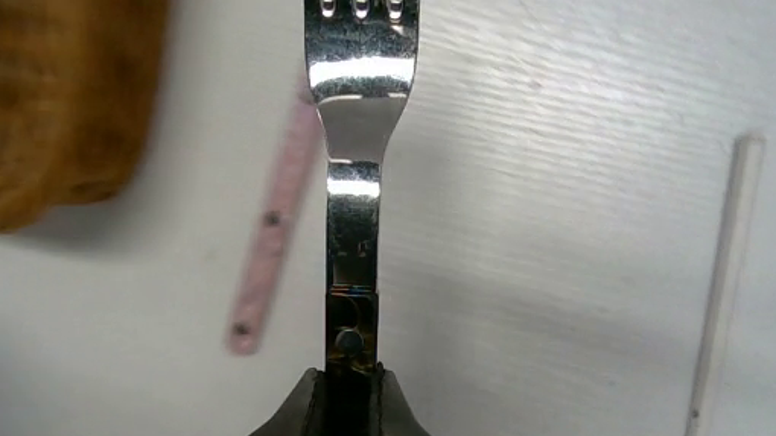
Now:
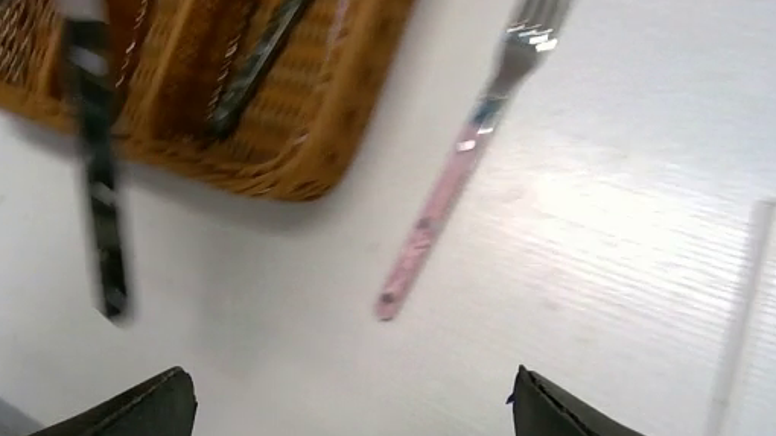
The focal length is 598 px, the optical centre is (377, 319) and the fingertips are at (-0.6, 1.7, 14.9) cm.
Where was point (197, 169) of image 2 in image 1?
out of view
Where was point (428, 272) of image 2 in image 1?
[291, 286]
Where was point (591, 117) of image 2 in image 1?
[483, 26]
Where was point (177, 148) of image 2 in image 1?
out of view
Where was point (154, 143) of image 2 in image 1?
out of view
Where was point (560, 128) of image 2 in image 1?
[440, 48]
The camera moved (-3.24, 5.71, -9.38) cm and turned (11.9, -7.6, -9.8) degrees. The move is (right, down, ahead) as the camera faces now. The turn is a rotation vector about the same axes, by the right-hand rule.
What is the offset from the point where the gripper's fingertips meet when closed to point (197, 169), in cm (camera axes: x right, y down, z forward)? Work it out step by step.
In image 1: out of view, so can't triangulate
Estimated depth ≈ 31.1 cm
Right of the camera = (x − centre x) × depth / focal length = (197 − 377) × 31.1 / 598 = -9.4 cm
Down from the camera = (y − centre y) × depth / focal length = (169 − 319) × 31.1 / 598 = -7.8 cm
Offset = (right, down, depth) − fingertips = (-9.4, -7.8, 31.1) − (-0.6, 1.7, 14.9) = (-8.8, -9.5, 16.2) cm
Between the fingers? no
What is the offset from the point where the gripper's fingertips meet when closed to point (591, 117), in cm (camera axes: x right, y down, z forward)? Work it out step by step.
In image 1: (483, 26)
Lens distortion: small
Without the rotation = (483, 26) rotated by (-11.9, 7.6, 9.8) degrees = (593, 187)
Disparity in y = 187 − 117 = 70 px
Pixels from centre = 187 − 319 = -132 px
Depth = (focal length × move down − pixels from centre × move ahead) / disparity = (598 × 5.71 − (-132) × (-9.38)) / 70 = (3414.58 − 1238.16) / 70 = 2176.42 / 70 = 31.1 cm
Right of the camera = (x − centre x) × depth / focal length = (591 − 377) × 31.1 / 598 = 11.1 cm
Down from the camera = (y − centre y) × depth / focal length = (117 − 319) × 31.1 / 598 = -10.5 cm
Offset = (right, down, depth) − fingertips = (11.1, -10.5, 31.1) − (-0.6, 1.7, 14.9) = (11.7, -12.2, 16.2) cm
Between the fingers? no
